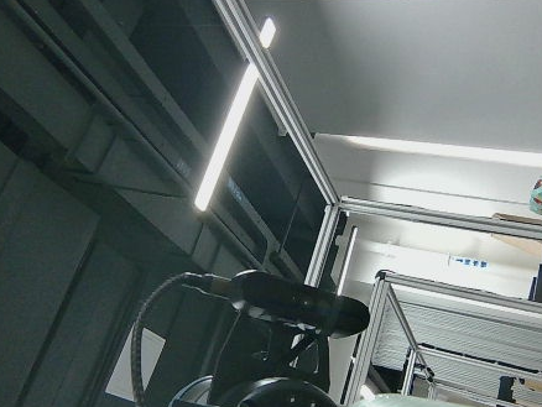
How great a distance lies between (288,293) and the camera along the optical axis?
35.3 centimetres

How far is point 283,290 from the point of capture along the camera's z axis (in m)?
0.353

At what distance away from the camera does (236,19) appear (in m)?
0.935

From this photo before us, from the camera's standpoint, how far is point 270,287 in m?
0.350

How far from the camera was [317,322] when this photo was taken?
0.357 m

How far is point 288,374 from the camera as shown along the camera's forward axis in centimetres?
35.7

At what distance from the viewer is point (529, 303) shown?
175.7 centimetres
